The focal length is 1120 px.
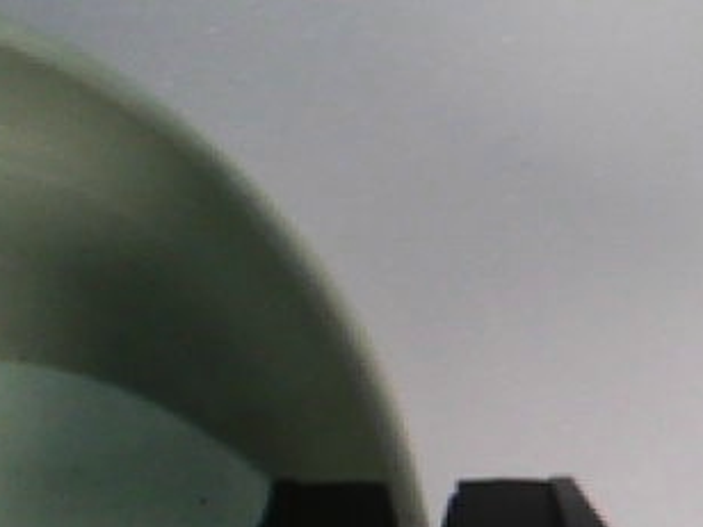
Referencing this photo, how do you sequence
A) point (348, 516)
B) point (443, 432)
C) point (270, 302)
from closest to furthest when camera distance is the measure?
point (348, 516), point (270, 302), point (443, 432)

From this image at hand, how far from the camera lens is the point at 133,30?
21.9 centimetres

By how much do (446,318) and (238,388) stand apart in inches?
2.40

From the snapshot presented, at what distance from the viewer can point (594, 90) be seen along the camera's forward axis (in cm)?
21.5

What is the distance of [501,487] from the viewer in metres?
0.114

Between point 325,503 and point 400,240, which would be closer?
point 325,503

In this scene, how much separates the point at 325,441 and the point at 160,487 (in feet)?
0.082

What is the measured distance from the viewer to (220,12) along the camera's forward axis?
21.9 cm

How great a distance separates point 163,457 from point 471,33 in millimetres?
102

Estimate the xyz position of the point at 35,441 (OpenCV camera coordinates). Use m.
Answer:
(-0.046, 0.026, 0.167)

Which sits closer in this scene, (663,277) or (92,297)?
(92,297)

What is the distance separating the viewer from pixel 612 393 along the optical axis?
0.211 m

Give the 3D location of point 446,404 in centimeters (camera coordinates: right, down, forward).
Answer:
(1.8, 2.7, 21.2)

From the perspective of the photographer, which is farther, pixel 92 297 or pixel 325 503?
pixel 92 297

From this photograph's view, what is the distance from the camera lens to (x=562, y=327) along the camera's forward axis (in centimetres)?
21.2

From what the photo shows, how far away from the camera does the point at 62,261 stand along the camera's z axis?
0.161 metres

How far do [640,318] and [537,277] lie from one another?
2.1 cm

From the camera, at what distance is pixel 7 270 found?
162 millimetres

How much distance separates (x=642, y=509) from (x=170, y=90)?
120 mm

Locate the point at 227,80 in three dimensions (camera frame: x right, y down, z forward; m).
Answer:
(-0.024, -0.035, 0.218)

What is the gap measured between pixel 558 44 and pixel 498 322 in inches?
2.17

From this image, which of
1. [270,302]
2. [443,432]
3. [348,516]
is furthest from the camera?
[443,432]

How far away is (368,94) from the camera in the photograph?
21.7cm
